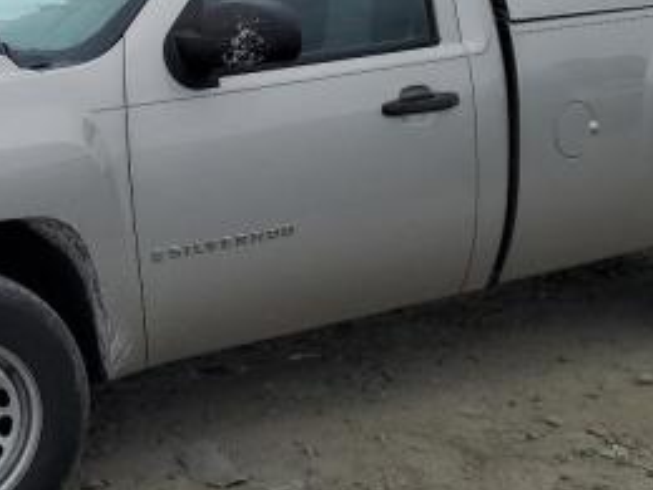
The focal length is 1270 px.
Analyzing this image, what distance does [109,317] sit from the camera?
3.56 m

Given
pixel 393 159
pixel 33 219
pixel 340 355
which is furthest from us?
pixel 340 355

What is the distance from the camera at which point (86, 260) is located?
348 centimetres

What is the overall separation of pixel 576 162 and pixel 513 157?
28 cm

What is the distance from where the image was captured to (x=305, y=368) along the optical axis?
4882 mm

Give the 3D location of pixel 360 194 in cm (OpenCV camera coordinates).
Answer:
(10, -15, 392)

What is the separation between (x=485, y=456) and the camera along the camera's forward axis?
4245mm

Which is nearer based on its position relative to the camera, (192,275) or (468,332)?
(192,275)

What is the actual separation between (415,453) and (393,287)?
549 mm

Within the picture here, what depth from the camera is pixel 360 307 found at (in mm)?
4153

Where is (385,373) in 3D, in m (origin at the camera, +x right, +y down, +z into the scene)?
(0.22, 0.48, 4.88)

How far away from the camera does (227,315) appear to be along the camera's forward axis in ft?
12.5

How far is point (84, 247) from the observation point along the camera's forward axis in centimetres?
345

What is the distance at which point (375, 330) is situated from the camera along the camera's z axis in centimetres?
532

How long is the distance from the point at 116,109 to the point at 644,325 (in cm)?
288

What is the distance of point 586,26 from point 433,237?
94 cm

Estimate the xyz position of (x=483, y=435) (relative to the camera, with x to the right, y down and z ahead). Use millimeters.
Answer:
(521, 640, 4398)

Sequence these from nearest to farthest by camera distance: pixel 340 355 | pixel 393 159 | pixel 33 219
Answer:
pixel 33 219 < pixel 393 159 < pixel 340 355

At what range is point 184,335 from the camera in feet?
12.3

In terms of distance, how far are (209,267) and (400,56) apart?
934 mm

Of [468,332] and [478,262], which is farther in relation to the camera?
[468,332]

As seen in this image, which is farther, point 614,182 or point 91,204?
point 614,182

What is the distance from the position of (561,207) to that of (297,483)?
1333mm
